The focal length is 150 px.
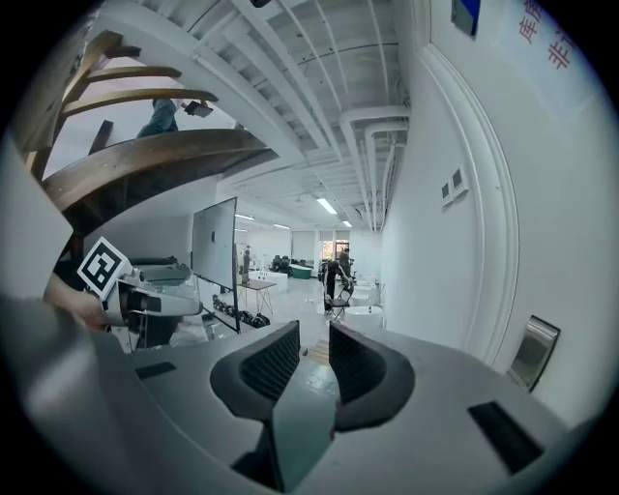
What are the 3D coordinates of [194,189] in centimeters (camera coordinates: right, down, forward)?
(-182.1, -97.3, 180.3)

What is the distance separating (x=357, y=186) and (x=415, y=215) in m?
1.956

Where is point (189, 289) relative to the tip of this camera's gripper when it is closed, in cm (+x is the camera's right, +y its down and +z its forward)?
(-79.7, 19.3, 66.5)

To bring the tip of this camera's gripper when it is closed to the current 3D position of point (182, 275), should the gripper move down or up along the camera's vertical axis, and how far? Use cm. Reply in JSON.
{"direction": "down", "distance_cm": 10.2}

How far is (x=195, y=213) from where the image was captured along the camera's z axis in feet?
5.823

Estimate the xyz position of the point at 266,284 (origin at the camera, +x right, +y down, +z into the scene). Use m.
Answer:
(-1.056, 0.756, 3.223)

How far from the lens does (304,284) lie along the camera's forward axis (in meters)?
5.328

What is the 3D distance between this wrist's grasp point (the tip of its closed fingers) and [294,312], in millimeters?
3554

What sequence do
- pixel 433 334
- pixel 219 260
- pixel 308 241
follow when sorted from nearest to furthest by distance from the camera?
1. pixel 433 334
2. pixel 219 260
3. pixel 308 241

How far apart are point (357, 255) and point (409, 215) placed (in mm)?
3079

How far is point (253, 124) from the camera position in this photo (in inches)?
40.54

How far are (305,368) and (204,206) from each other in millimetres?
2708

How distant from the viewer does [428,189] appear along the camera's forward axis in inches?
25.53

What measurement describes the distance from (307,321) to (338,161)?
295.0 cm

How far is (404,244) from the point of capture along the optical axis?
142.2 cm

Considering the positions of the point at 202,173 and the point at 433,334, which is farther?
the point at 202,173

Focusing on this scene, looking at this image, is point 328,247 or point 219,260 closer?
point 219,260

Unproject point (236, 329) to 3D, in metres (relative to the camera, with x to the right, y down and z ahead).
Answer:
(-0.784, 0.798, 1.306)

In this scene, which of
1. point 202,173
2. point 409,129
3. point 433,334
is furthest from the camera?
point 202,173

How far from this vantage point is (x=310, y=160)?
66.50 inches

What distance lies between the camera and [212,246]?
1.480m

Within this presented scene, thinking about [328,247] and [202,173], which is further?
[328,247]

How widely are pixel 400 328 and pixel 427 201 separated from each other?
44.86 inches

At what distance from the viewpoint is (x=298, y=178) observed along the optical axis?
2.404m

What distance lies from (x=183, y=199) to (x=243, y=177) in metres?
0.976

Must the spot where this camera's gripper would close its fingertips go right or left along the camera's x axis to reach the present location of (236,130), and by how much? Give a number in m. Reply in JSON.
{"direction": "left", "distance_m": 0.665}

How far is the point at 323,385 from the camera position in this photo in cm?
111.2
